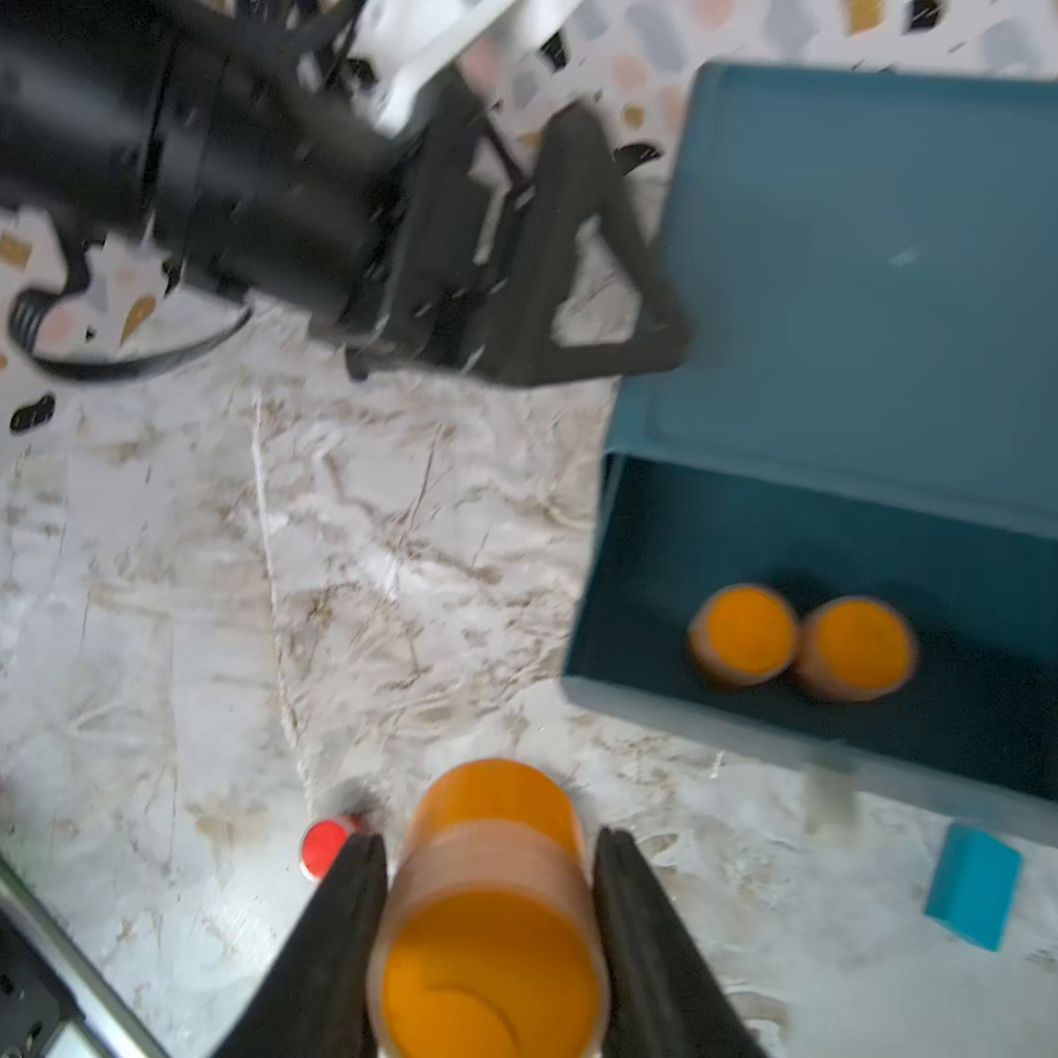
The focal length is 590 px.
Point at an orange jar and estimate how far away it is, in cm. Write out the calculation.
Position in the image: (488, 979)
Opposite edges: (385, 908), (592, 908)
Span in the image = 592 - 385 = 207 px
Physical span: about 2.6 cm
Distance from the camera = focal length * physical span / span in the image = 590 * 2.6 / 207 = 7.4 cm
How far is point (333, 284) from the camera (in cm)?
17.2
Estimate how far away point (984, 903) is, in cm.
31.0
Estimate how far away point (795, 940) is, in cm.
33.4
